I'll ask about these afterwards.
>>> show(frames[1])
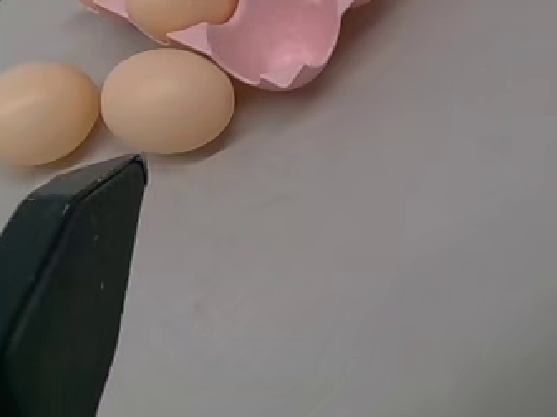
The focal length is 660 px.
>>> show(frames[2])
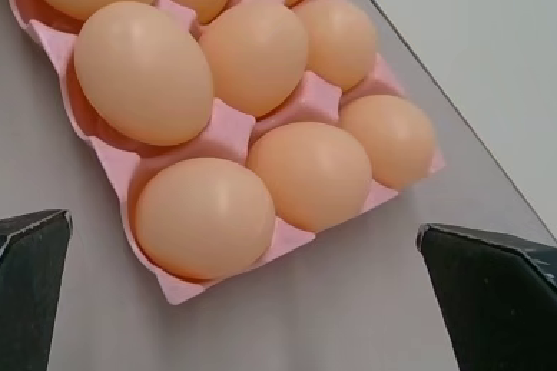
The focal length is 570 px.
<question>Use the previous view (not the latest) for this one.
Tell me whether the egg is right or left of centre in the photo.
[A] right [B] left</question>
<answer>[B] left</answer>
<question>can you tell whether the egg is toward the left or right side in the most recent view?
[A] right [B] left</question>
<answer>[B] left</answer>
